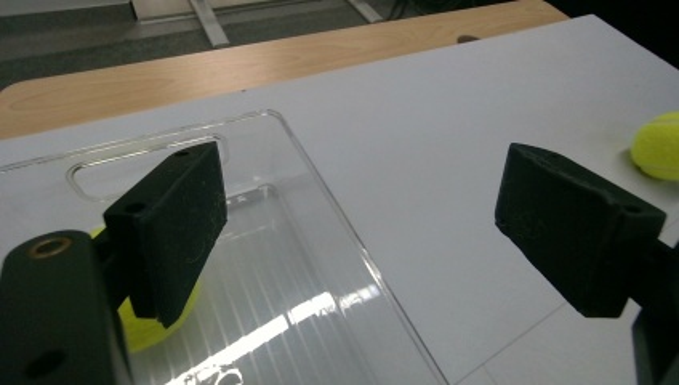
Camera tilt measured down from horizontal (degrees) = 53
